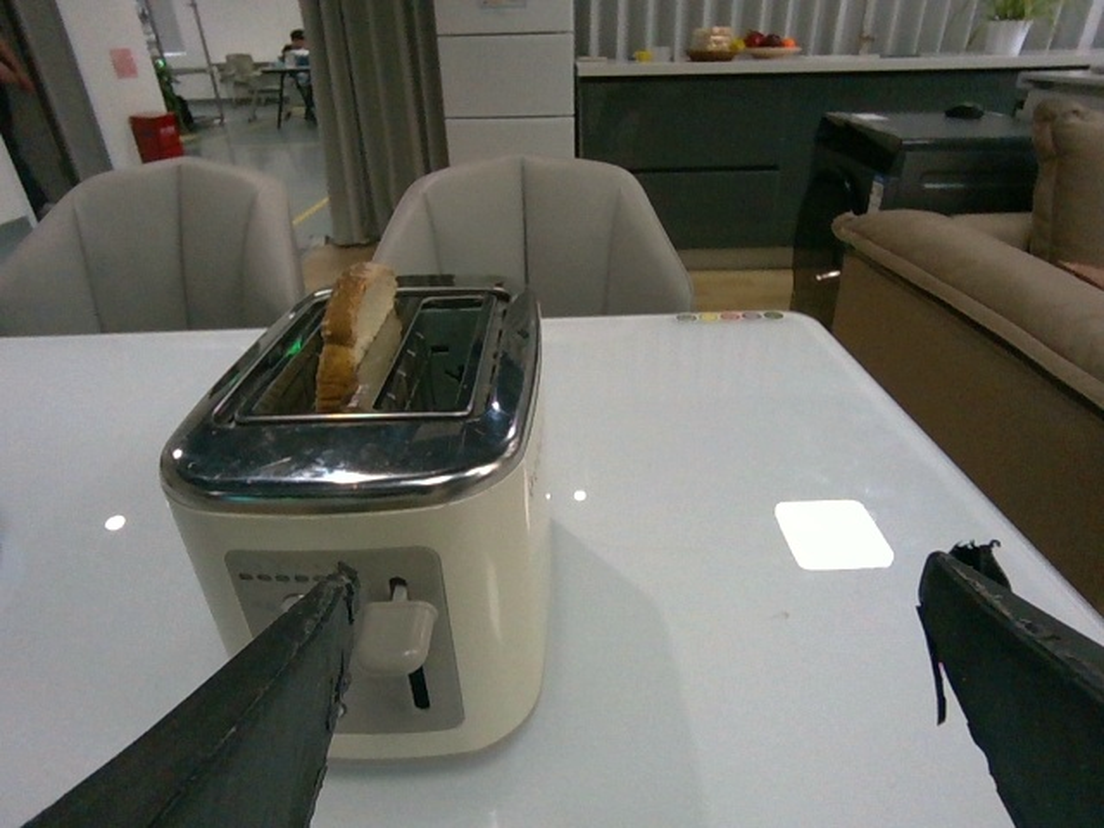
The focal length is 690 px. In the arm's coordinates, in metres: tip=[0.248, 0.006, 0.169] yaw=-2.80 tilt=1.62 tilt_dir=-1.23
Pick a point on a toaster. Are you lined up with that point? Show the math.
Toaster: at (371, 520)
Going straight down, the gripper lands: below the image
Gap right in the image ≈ -0.077 m
Gap up in the image ≈ 0.127 m
Image right, in the arm's axes = (cos(yaw), sin(yaw)) = (cos(-2.80), sin(-2.80)) = (-0.942, -0.335)
Image up, in the arm's axes = (-sin(yaw), cos(yaw)) = (0.335, -0.942)
Move = gap right · image right + gap up · image up = -0.077 · (-0.942, -0.335) + 0.127 · (0.335, -0.942) = (0.115, -0.094) m
Goal = tip + move = (0.248, 0.006) + (0.115, -0.094) = (0.363, -0.088) m
Distance to move = √(0.115² + (-0.094)²) = 0.149 m
Lined up (within 0.02 m)? 0.149 ≥ 0.02, so no
